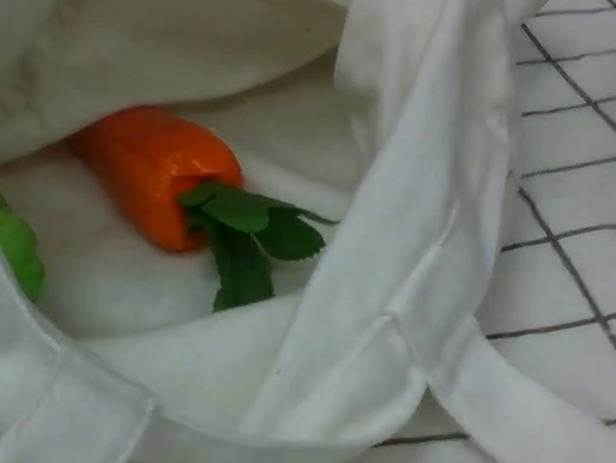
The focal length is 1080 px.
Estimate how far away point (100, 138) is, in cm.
38.2
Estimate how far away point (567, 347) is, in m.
0.33
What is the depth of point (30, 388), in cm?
25.0
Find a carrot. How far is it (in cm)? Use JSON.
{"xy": [154, 154], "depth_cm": 35.8}
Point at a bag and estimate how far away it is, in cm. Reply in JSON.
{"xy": [293, 0], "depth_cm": 35.2}
